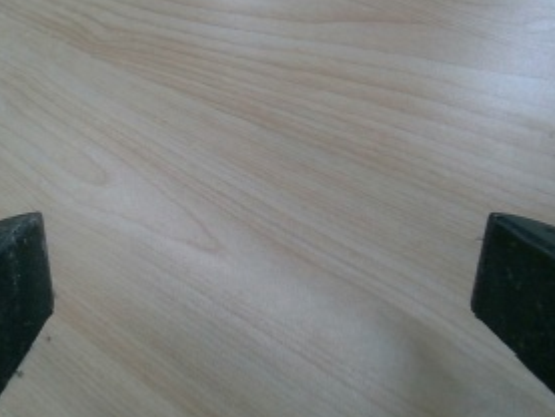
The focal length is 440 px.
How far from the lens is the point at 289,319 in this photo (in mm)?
119

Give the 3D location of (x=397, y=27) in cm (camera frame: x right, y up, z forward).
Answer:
(5.0, 7.6, 18.7)

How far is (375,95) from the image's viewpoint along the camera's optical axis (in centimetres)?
16.5

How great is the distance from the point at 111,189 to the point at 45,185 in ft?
0.08

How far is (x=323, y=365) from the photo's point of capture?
0.11 m

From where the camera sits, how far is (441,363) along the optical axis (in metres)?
0.11

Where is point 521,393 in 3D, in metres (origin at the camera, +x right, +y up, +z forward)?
(0.057, -0.044, 0.110)

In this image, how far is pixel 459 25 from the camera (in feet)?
0.62

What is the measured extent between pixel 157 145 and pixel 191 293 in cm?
5.9

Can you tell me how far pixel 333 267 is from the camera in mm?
128

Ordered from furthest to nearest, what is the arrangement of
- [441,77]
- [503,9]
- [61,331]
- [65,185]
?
[503,9], [441,77], [65,185], [61,331]

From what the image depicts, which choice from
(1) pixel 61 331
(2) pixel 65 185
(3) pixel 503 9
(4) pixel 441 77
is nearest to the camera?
(1) pixel 61 331

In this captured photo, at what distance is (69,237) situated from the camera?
5.18 inches

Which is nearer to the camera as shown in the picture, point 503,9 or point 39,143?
point 39,143

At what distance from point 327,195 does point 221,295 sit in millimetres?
47

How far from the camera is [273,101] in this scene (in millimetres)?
164

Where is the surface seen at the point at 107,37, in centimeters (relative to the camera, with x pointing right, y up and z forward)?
(-7.6, 7.7, 18.7)

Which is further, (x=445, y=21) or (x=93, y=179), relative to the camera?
(x=445, y=21)

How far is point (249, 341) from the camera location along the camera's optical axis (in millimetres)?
115

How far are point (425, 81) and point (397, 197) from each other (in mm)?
55

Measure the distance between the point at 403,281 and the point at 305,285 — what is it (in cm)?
2.7

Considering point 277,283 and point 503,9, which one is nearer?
point 277,283

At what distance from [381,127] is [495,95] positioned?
44 millimetres
